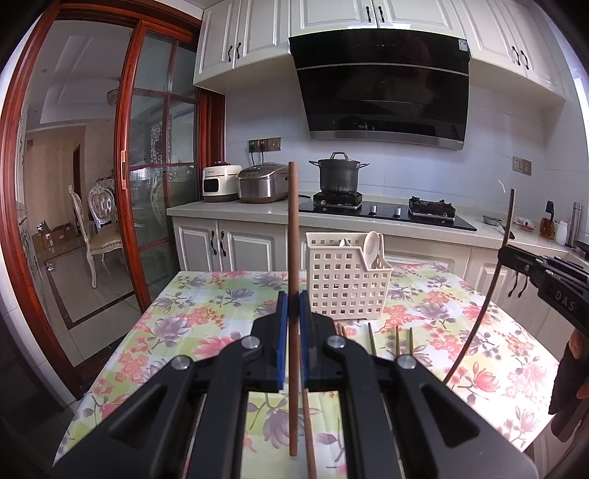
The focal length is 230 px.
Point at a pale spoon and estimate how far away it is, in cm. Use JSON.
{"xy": [372, 244], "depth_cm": 42.4}
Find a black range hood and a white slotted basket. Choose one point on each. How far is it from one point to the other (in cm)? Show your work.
Black range hood: at (383, 92), depth ≈ 89.8 cm
White slotted basket: at (342, 283), depth ≈ 36.9 cm
Offset in the image plane ≈ 90.6 cm
Depth offset = 89.8 - 36.9 = 52.9 cm
Straight-line distance = sqrt(offset in the image plane^2 + depth offset^2) = sqrt(90.6^2 + 52.9^2) = 104.9 cm
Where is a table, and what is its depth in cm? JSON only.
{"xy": [191, 324], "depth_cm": 37.8}
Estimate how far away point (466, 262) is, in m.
0.674
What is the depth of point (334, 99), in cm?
102.4
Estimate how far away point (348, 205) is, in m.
1.016
